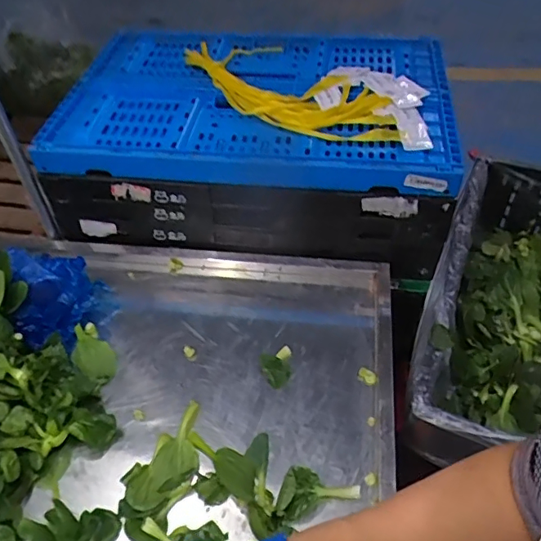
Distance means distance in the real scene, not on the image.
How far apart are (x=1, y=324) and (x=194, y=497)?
0.308 metres

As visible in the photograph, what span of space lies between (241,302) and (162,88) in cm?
36.3

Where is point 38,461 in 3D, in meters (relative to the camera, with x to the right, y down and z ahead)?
(-0.258, 0.213, 0.569)

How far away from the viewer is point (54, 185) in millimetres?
724

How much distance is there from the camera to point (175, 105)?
2.495 feet

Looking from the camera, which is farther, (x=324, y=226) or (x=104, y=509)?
(x=324, y=226)

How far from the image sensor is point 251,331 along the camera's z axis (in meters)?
0.696

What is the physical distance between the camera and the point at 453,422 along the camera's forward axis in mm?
608

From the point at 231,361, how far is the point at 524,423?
418 millimetres

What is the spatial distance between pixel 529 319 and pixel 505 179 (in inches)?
11.09

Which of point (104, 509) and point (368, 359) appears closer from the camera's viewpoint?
point (104, 509)

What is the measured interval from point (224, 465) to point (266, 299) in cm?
31.2

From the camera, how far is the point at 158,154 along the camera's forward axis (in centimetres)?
67.2

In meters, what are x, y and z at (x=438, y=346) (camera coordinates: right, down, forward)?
(0.223, 0.102, 0.679)

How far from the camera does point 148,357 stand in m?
0.675

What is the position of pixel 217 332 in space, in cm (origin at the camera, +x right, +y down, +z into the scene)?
(-7.2, 8.5, 69.9)

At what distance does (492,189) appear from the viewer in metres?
0.926

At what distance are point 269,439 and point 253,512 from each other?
0.295 feet

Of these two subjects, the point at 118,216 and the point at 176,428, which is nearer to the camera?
the point at 176,428

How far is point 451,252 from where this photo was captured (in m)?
0.764

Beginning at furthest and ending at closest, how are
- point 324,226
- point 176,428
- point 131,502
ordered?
point 324,226, point 176,428, point 131,502

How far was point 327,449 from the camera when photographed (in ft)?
1.930

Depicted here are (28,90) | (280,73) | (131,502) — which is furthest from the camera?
(28,90)
